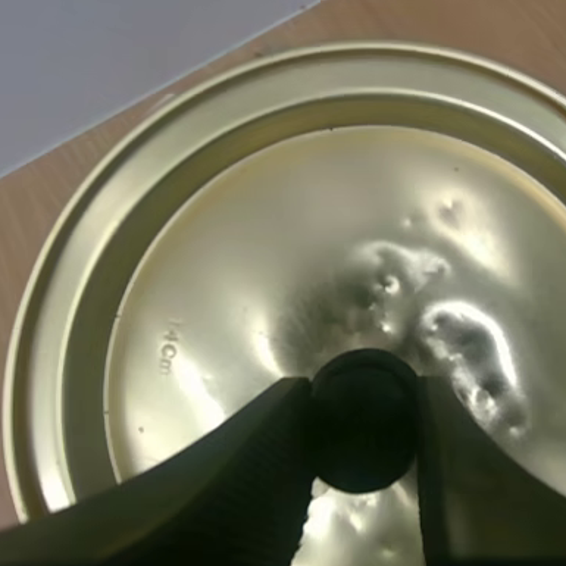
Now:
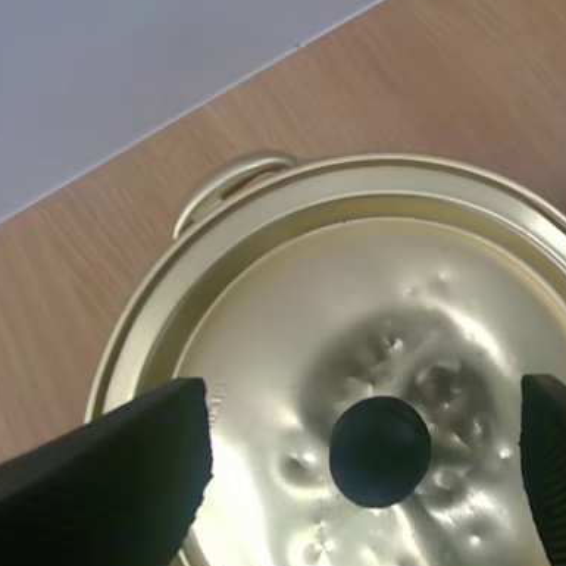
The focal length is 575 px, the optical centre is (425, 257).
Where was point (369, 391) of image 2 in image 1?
[356, 342]
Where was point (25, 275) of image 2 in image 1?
[12, 235]
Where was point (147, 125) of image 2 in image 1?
[144, 84]
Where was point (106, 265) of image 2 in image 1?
hidden
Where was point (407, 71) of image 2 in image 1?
[416, 33]
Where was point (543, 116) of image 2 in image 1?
[557, 81]
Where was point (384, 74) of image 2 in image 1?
[391, 36]
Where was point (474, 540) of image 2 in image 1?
hidden
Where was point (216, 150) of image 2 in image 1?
hidden
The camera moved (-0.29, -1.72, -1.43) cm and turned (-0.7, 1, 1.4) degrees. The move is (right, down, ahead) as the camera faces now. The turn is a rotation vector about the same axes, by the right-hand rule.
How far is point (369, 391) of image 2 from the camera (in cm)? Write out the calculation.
In image 1: (356, 342)
Lens distortion: small
With the camera's turn undone = (356, 342) rotated by (0.7, -1, -1.4) degrees = (348, 337)
Parallax in y = 337 − 391 = -54 px
Pixels from centre = 337 − 257 = 80 px
Depth = (focal length × move down − pixels from centre × move ahead) ÷ parallax = (575 × (-1.72) − 80 × (-1.43)) ÷ (-54) = (-989 − (-114.4)) ÷ (-54) = -874.6 ÷ (-54) = 16.2 cm
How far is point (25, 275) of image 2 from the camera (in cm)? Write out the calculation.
In image 1: (12, 235)
Lens distortion: too large to triangulate
Estimated depth ≈ 27.3 cm
